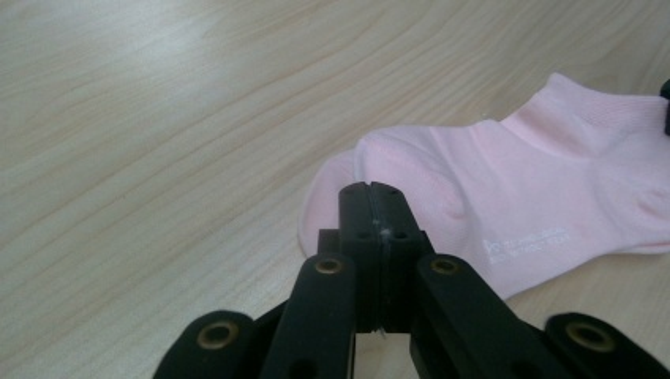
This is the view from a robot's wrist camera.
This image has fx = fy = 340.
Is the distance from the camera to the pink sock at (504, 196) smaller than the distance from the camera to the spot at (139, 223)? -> No.
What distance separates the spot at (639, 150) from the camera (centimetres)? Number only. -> 17.9
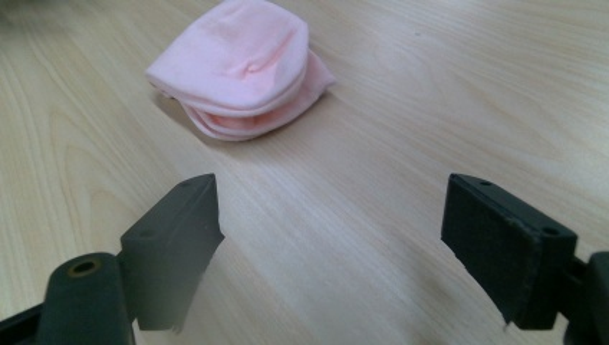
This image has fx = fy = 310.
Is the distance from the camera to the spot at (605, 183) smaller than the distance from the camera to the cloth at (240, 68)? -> Yes.
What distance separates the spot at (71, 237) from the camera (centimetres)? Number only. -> 14.3
